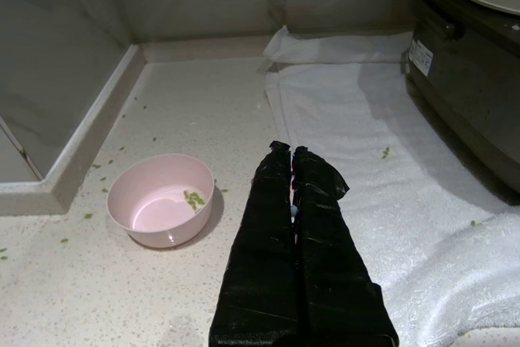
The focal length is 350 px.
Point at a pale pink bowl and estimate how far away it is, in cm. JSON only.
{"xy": [152, 212], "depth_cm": 41.5}
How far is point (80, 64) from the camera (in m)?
0.497
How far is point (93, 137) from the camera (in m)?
0.494
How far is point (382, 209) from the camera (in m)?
0.391
